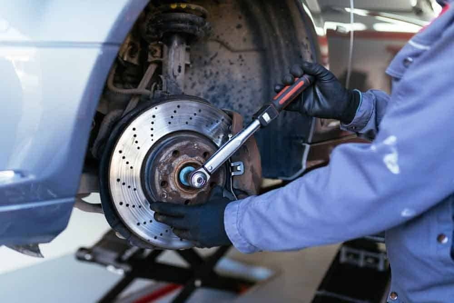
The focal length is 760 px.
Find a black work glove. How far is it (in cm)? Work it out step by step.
Location: (322, 94)
Edges: (285, 76), (355, 112)
Apparent size = sqrt((355 - 285)**2 + (112 - 76)**2) = 79 px
Physical size ~ 17.0 cm
Depth = focal length * physical size / apparent size = 760 * 17.0 / 79 = 163.5 cm
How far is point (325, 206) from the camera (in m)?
1.305
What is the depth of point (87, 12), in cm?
134.2
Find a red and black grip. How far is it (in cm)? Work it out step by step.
Location: (291, 92)
Edges: (274, 106), (312, 76)
Apparent size = sqrt((312 - 274)**2 + (106 - 76)**2) = 48 px
Physical size ~ 10.1 cm
Depth = focal length * physical size / apparent size = 760 * 10.1 / 48 = 159.9 cm
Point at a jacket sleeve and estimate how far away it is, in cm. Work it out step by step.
Location: (369, 113)
Edges: (357, 132), (382, 91)
Apparent size = sqrt((382 - 357)**2 + (132 - 91)**2) = 48 px
Physical size ~ 10.7 cm
Depth = focal length * physical size / apparent size = 760 * 10.7 / 48 = 169.4 cm
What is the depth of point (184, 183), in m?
1.557
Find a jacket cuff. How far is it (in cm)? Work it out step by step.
Location: (236, 226)
Edges: (230, 202), (243, 253)
Apparent size = sqrt((243 - 230)**2 + (253 - 202)**2) = 53 px
Physical size ~ 9.8 cm
Depth = focal length * physical size / apparent size = 760 * 9.8 / 53 = 140.5 cm
